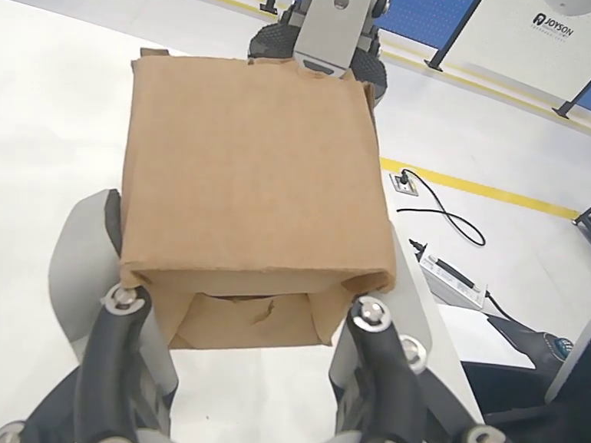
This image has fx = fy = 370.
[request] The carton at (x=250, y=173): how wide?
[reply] Close to 0.074 m.
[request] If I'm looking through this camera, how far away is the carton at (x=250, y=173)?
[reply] Its depth is about 0.104 m.
